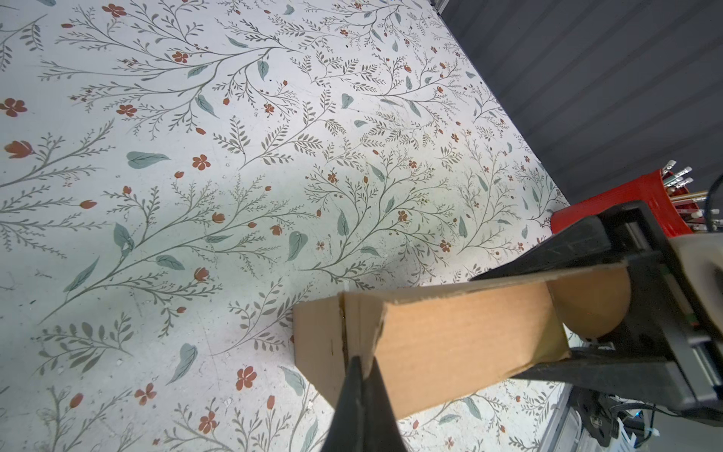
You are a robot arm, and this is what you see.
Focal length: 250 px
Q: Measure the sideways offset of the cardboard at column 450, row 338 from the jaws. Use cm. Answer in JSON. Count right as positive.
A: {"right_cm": 4.6}
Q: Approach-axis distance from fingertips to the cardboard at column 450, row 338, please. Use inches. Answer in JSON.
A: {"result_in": 1.2}
